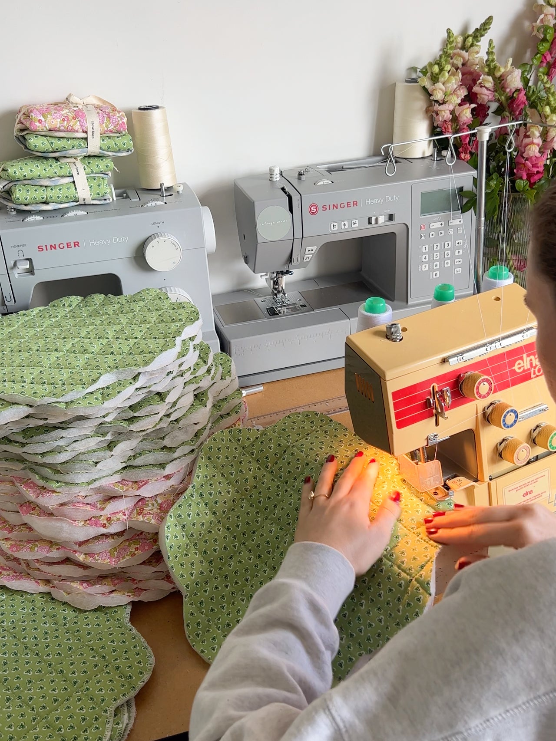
Query: What is the distance between the camera and the folded quilted bundle located at 73,129? Measure in centimeters. Spell it out.
Result: one hundred fifty-two centimetres
Query: Find the real distance, not the image one, between the folded quilted bundle located at 73,129 and the surface at 13,268. Measure in centimeters. Spell it out.
Result: twenty-three centimetres
Query: Seen from the camera, which is farther off, the surface at 83,392 or the surface at 13,268?
Result: the surface at 13,268
Query: Is the surface at 384,433 further back in the scene than the surface at 182,213?
Result: no
Query: The surface at 384,433 from the surface at 83,392, distance? Measure in centimeters. Spell it out.
Result: thirty-five centimetres
